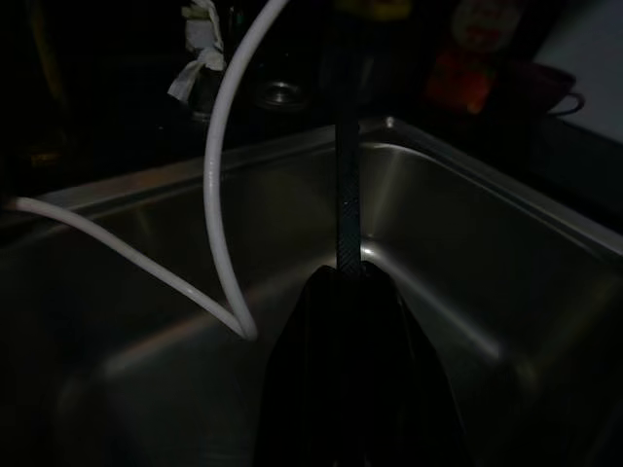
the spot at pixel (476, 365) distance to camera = 48.3cm.
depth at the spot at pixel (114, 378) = 38.7cm.
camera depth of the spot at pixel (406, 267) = 57.1cm.
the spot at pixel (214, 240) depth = 26.4cm.
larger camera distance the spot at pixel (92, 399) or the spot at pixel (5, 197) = The spot at pixel (92, 399).
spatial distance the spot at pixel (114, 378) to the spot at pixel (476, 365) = 40.7cm.
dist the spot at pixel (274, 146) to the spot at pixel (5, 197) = 24.4cm.
